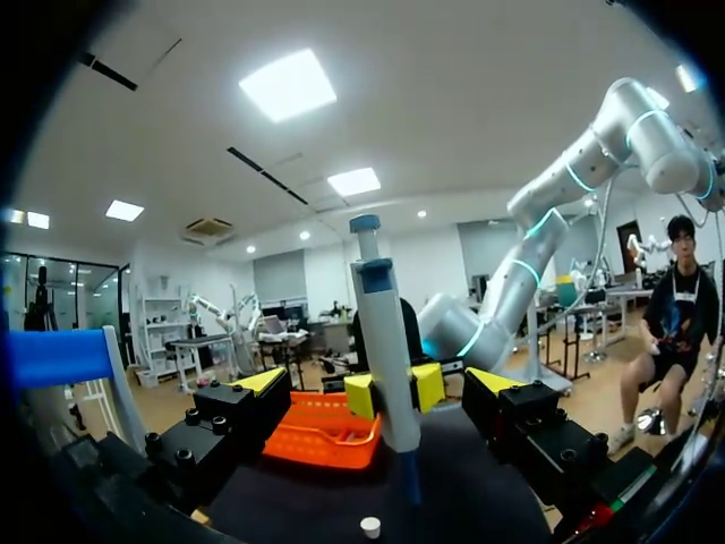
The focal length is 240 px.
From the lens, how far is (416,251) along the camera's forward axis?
16.975 feet

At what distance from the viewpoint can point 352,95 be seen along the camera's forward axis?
1496 mm

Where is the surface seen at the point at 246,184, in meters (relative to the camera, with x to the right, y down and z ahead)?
(-1.590, -1.236, 2.502)

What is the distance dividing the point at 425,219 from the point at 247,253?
411.0 cm

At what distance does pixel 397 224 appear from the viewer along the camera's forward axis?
483.0cm

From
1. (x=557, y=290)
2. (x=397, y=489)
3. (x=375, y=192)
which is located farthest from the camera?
(x=375, y=192)

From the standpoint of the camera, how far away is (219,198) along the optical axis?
2.63 metres

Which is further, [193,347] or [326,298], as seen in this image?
[326,298]

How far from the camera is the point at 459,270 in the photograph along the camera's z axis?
501.1 cm

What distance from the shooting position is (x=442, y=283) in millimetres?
5047

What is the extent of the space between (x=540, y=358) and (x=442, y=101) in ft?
10.21

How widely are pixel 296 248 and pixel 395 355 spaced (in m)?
5.90

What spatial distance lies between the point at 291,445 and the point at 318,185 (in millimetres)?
3163

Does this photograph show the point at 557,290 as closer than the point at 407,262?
Yes

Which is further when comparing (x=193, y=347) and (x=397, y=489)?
(x=193, y=347)

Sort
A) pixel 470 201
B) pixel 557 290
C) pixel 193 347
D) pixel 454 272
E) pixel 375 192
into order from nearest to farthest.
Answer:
pixel 557 290 → pixel 193 347 → pixel 375 192 → pixel 470 201 → pixel 454 272

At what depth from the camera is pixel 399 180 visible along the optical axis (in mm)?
3146

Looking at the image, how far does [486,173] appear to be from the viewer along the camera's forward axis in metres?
2.98

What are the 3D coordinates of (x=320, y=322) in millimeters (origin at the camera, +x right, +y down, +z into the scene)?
(-1160, 827, 5004)

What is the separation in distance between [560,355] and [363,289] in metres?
3.46

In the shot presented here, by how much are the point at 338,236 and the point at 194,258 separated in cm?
332.1

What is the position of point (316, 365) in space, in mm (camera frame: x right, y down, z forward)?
(-1026, 1453, 4022)

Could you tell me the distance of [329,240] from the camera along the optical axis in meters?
5.39
